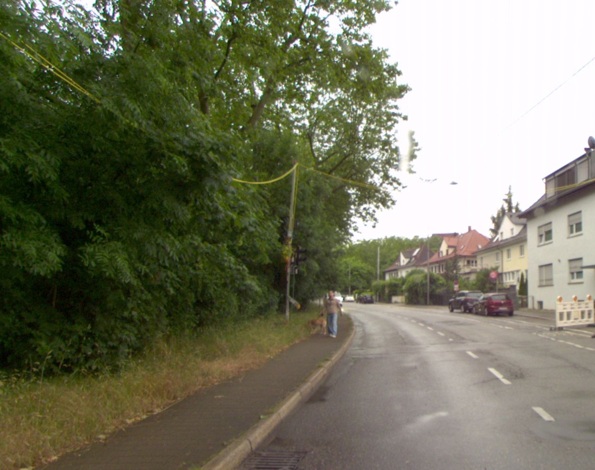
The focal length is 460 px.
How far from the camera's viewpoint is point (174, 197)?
6927mm

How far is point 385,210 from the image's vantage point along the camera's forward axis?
30.3 m

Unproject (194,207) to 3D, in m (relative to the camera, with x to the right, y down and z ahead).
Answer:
(-1.35, -0.36, 7.46)

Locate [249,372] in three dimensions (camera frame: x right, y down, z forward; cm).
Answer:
(-84, 266, 915)

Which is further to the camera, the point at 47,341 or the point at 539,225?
the point at 539,225

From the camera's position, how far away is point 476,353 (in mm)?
11161

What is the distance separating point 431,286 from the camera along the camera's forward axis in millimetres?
52326

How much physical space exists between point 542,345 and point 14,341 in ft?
38.4

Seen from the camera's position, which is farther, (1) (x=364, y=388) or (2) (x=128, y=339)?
(2) (x=128, y=339)

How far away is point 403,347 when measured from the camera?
13.1 metres

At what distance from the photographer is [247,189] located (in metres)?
14.0

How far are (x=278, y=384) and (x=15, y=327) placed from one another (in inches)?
141

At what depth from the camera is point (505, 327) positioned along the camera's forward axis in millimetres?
17807

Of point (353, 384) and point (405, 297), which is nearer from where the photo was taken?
point (353, 384)

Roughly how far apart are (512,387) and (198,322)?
7560 mm

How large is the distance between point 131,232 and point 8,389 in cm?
255

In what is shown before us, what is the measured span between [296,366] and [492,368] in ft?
13.8

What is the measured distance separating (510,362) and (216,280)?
7.38 meters

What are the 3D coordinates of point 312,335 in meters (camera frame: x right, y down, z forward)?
(0.67, 3.73, 17.23)

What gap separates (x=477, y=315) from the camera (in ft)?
90.4

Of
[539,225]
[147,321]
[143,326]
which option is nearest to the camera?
[143,326]

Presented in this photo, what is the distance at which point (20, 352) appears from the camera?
23.2 ft

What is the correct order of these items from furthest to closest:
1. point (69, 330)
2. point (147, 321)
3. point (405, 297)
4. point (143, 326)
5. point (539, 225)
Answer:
point (405, 297) > point (539, 225) > point (147, 321) > point (143, 326) > point (69, 330)
